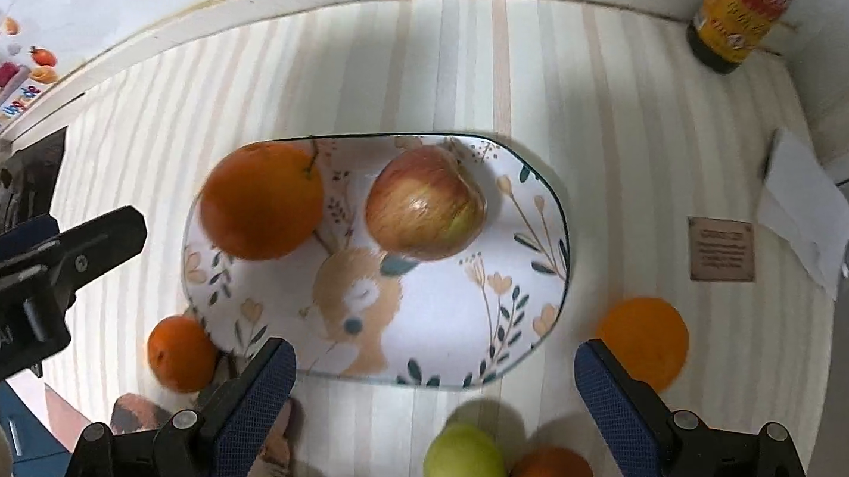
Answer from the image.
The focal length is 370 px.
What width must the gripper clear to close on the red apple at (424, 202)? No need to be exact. 6cm
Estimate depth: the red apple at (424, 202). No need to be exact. 18cm
